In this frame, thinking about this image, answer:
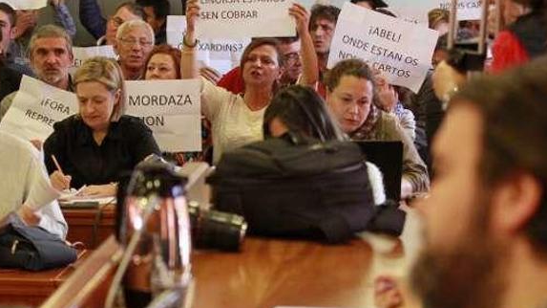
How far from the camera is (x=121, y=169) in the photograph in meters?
10.1

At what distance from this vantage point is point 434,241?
9.11 feet

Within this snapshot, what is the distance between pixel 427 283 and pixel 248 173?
3558mm

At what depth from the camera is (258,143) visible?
6579 millimetres

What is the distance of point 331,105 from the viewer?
31.7ft

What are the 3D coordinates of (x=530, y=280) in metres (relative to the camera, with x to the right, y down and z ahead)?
(0.29, 0.14, 2.65)

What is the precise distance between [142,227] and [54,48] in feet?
25.6

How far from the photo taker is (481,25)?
465 centimetres

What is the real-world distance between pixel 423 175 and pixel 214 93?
1.79m

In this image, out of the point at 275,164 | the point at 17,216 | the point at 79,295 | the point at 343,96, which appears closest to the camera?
the point at 79,295

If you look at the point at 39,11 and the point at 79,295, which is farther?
the point at 39,11

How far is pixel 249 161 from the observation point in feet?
21.0

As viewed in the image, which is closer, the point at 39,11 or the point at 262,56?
the point at 262,56

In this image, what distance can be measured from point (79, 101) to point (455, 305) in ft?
24.8

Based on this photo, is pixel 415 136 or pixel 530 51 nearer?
pixel 530 51

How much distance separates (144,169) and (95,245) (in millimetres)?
4087

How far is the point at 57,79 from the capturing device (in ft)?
39.4

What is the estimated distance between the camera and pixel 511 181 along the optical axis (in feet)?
8.64

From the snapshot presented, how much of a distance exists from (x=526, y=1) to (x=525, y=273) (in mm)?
2658

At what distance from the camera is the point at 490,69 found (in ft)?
17.4

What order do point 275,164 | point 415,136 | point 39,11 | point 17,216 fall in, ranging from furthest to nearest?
1. point 39,11
2. point 415,136
3. point 17,216
4. point 275,164

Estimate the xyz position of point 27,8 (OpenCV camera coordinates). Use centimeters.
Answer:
(-155, -91, 1491)

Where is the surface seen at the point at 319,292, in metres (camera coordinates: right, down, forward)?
(0.10, 0.29, 5.04)
